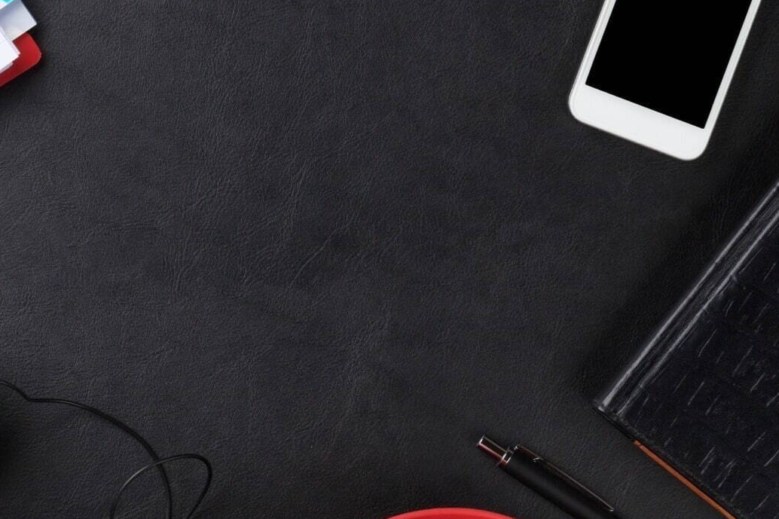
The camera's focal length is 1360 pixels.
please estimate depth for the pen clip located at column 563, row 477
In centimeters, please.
The pen clip located at column 563, row 477 lies at roughly 55.2 centimeters from the camera.
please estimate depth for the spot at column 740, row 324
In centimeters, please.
The spot at column 740, row 324 lies at roughly 52.5 centimeters from the camera.
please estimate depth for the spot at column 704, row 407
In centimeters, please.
The spot at column 704, row 407 lies at roughly 52.7 centimeters from the camera.
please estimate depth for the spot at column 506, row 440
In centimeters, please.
The spot at column 506, row 440 lies at roughly 55.5 centimeters from the camera.
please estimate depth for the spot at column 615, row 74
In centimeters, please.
The spot at column 615, row 74 lies at roughly 55.0 centimeters from the camera.
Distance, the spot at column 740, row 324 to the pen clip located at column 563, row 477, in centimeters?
Between the spot at column 740, row 324 and the pen clip located at column 563, row 477, the distance is 9.3 centimeters.
